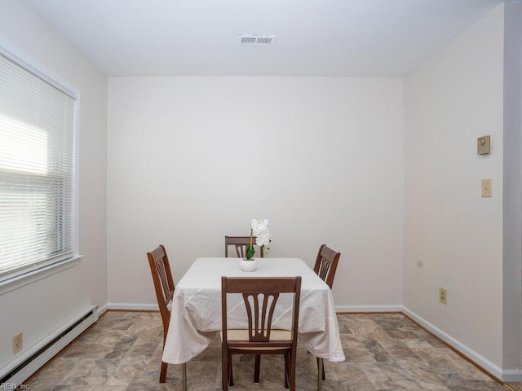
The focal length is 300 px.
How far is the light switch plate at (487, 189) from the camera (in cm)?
225.2
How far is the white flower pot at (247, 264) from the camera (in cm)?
221.9
